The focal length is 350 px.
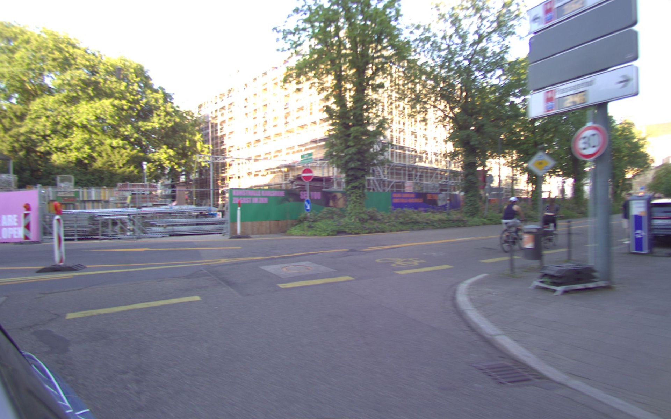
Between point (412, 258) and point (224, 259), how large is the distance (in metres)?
4.95

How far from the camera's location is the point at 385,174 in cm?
4249

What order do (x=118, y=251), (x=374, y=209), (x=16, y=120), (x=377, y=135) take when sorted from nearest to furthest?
(x=118, y=251) → (x=377, y=135) → (x=374, y=209) → (x=16, y=120)

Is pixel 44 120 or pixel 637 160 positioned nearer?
pixel 44 120

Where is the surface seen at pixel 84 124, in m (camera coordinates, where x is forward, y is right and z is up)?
(34.23, -24.16, 7.97)

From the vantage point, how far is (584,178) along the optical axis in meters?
32.1

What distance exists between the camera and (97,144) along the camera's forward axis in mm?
35900

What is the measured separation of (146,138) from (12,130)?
40.6 feet

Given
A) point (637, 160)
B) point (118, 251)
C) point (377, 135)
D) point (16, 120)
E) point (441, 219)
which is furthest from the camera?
point (637, 160)

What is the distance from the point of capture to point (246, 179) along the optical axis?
1984 inches

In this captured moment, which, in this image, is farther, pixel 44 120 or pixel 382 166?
pixel 44 120

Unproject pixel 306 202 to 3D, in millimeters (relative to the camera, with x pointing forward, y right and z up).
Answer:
(15749, -1088, 255)

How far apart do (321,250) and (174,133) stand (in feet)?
137

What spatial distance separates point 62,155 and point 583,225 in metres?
43.8

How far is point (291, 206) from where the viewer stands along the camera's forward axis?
17033mm

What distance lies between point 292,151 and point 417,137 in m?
16.3

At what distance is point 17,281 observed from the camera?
6.50 metres

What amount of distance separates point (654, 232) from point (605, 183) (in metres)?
36.8

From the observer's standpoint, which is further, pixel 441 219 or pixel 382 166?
pixel 441 219

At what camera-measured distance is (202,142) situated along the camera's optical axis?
50632 mm

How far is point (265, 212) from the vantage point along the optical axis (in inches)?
630

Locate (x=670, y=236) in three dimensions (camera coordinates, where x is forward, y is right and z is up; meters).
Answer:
(11.13, 10.85, -0.87)

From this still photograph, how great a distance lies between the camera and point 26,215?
13.3m
